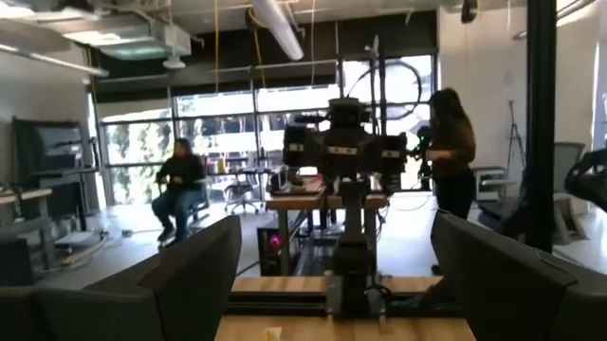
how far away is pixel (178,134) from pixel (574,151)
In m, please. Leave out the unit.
4.87

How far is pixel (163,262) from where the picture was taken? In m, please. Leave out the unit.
0.07

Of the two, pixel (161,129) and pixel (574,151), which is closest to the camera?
pixel (574,151)

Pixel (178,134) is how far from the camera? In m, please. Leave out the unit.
4.92

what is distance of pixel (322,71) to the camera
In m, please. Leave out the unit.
4.82

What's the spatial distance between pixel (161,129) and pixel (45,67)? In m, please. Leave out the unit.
1.67

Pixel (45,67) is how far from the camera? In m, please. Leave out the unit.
4.24

